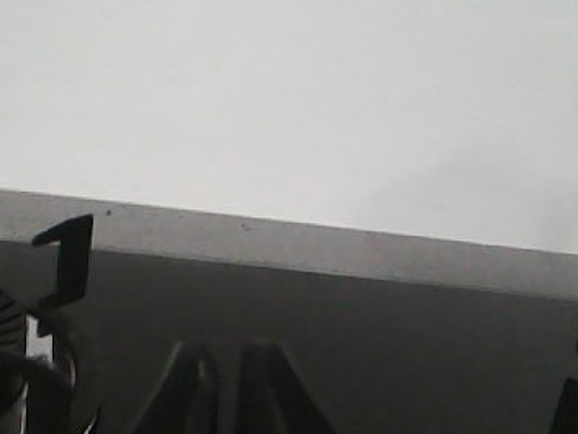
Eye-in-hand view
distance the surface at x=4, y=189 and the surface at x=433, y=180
0.320 m.
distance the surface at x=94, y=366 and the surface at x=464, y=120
0.355 m.
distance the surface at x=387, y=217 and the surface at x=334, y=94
0.109 m.
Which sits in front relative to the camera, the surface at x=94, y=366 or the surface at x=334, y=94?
The surface at x=94, y=366.
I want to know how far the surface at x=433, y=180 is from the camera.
0.626 m.
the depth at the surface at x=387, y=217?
0.632 m.
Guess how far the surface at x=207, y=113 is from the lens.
0.575 m.
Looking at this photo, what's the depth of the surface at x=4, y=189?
0.568 m.
